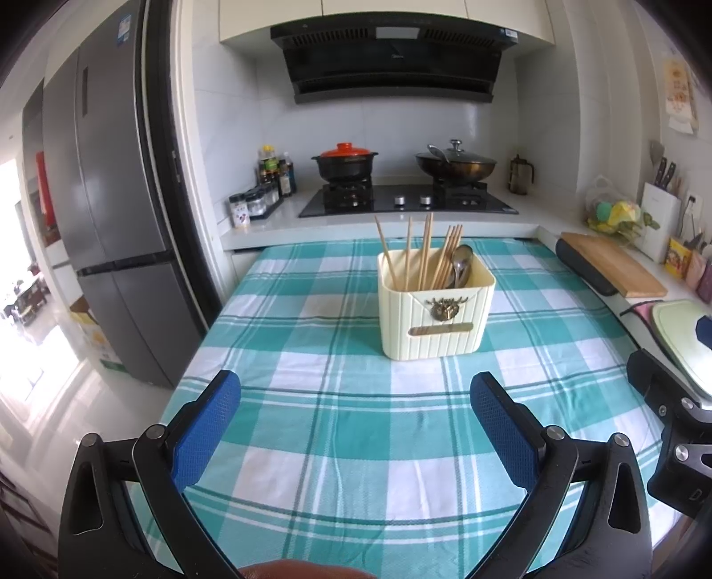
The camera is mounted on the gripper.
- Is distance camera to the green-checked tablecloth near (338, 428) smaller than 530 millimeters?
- yes
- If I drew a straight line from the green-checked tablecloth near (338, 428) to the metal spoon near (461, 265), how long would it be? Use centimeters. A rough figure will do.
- 31 centimeters
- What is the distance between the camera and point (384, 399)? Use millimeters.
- 351 millimeters
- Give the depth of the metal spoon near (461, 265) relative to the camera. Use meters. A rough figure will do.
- 0.42 meters
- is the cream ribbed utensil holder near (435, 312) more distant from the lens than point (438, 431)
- yes
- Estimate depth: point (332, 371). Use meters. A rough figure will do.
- 0.40 meters
